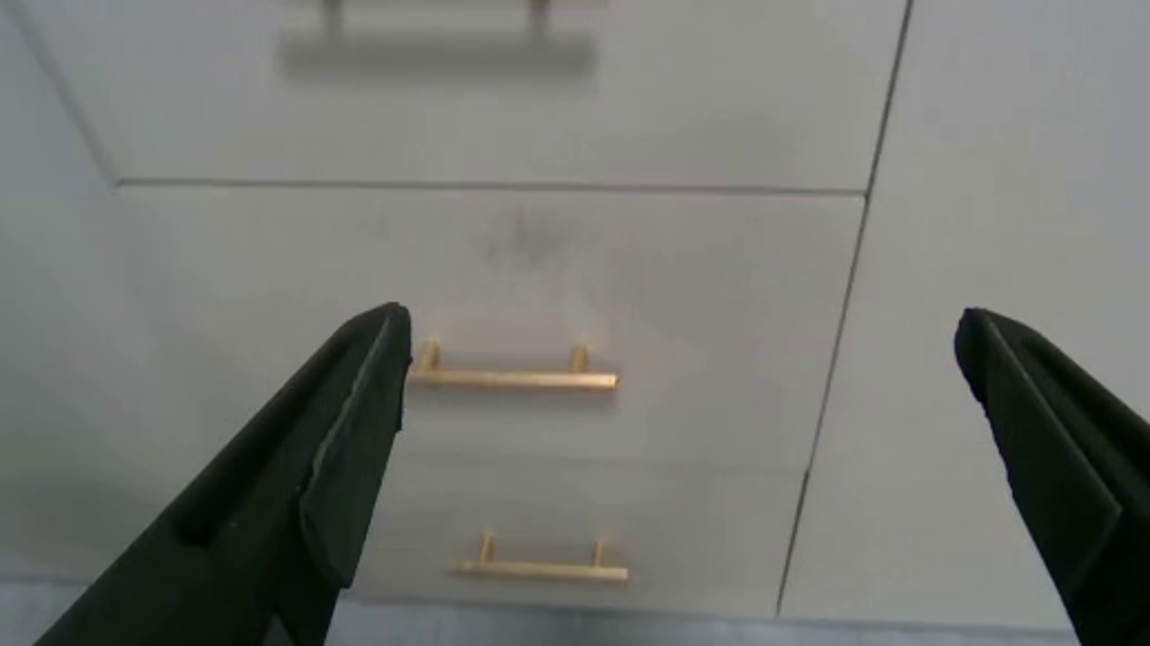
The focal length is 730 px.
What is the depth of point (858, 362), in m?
0.50
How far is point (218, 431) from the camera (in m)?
0.58
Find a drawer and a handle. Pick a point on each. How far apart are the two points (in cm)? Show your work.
Drawer: at (687, 78), depth ~ 36.1 cm
Handle: at (485, 567), depth ~ 66.0 cm
Gap across the image ~ 37.2 cm
Depth gap = 66.0 - 36.1 = 29.9 cm
Distance = sqrt(gap across the image**2 + depth gap**2) = sqrt(37.2**2 + 29.9**2) = 47.7 cm
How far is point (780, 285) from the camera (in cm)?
45.3
